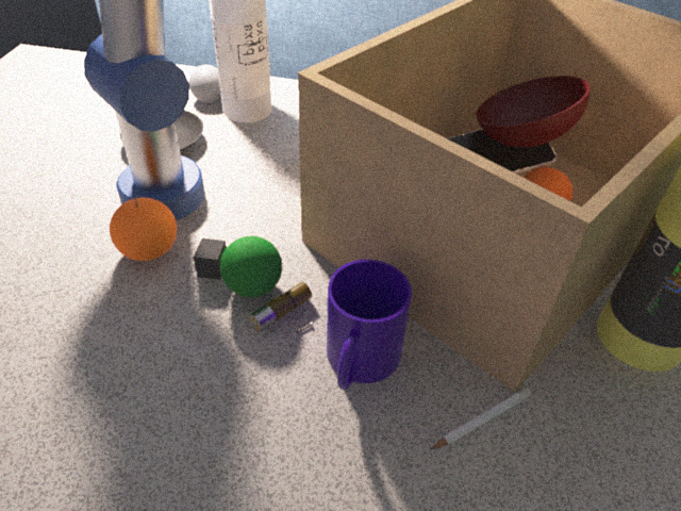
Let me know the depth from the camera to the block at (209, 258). roughly 64.3 centimetres
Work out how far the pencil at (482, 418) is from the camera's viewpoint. roughly 54.2 centimetres
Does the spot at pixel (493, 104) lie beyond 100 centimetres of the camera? no
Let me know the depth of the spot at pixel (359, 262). roughly 55.9 centimetres
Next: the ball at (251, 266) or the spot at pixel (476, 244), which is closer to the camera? the spot at pixel (476, 244)
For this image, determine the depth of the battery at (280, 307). roughly 61.5 centimetres
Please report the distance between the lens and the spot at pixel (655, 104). roughly 72.3 centimetres
